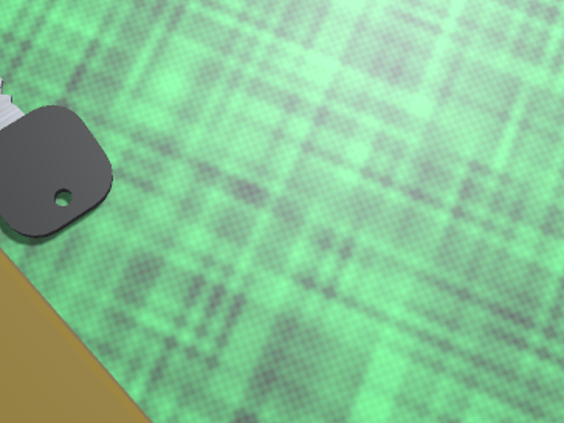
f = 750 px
Ranking the key located at (x=36, y=160) and the surface at (x=512, y=64) by depth, the farther comes out as the surface at (x=512, y=64).
The surface at (x=447, y=143) lies at roughly 0.180 m from the camera.
The estimated depth of the surface at (x=513, y=271) from the camera is 0.175 m.
